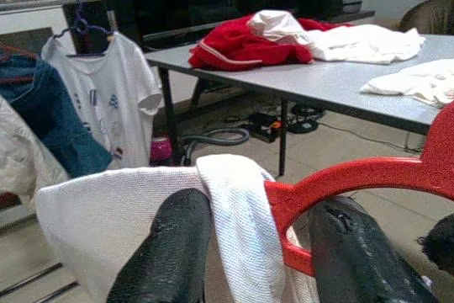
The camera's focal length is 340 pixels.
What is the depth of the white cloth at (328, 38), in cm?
77.8
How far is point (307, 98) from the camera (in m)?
0.593
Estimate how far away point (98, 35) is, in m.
1.021
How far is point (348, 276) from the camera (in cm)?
6.6
